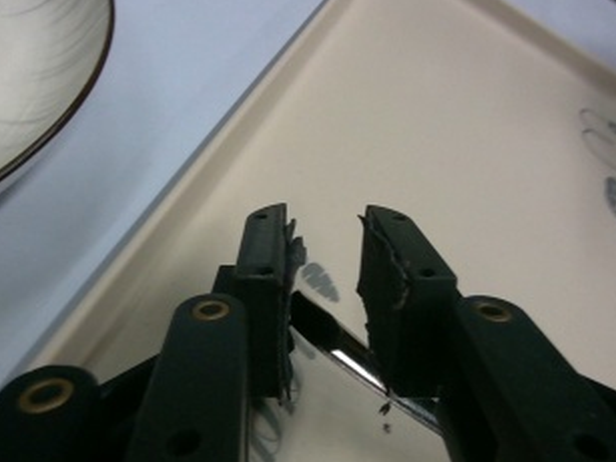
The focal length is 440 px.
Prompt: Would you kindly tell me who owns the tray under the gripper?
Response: I'm sorry, but I can't tell from the photo who owns the tray.

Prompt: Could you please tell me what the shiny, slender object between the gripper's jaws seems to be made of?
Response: It seems to be made of shiny metal.

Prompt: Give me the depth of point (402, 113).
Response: Point (402, 113) lies at roughly 20.1 cm from the camera.

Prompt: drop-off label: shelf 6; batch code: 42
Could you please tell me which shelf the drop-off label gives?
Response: The drop-off label gives shelf 6.

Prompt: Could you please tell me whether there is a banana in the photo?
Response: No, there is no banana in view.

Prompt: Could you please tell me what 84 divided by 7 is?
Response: 84 divided by 7 is 12.

